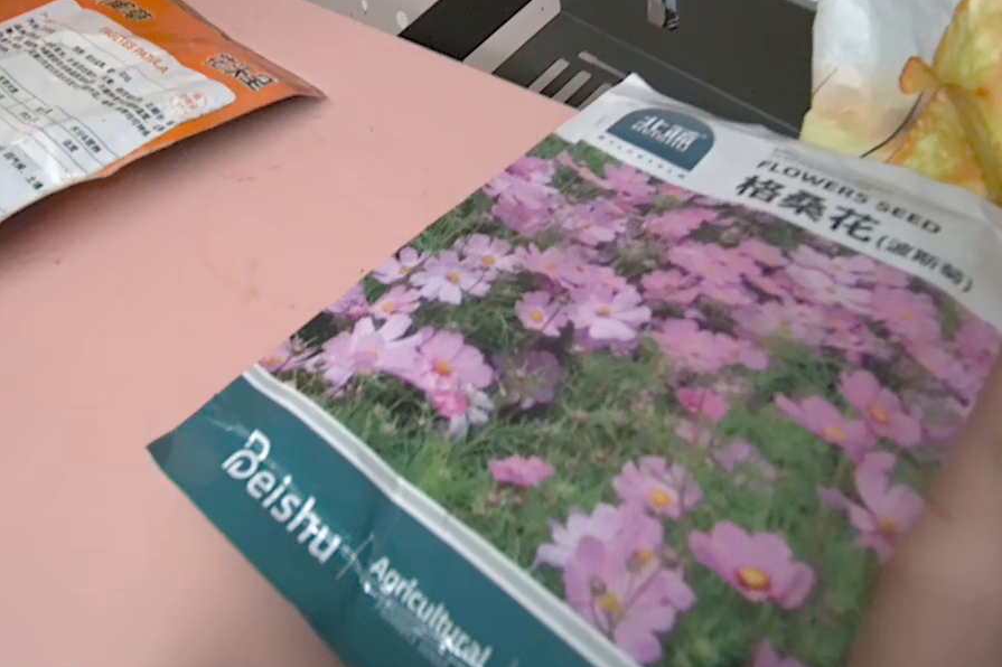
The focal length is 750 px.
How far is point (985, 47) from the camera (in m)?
0.185
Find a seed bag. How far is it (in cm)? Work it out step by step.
Location: (574, 472)
Edge pixels: (282, 343), (866, 604)
Span in the image = √((866 − 282)² + (604 − 343)²) = 640 px
Actual span ≈ 11.2 cm
Distance from the camera = focal length × actual span / span in the image = 750 × 11.2 / 640 = 13.1 cm
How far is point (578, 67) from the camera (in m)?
0.360
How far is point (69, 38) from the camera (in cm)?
23.7
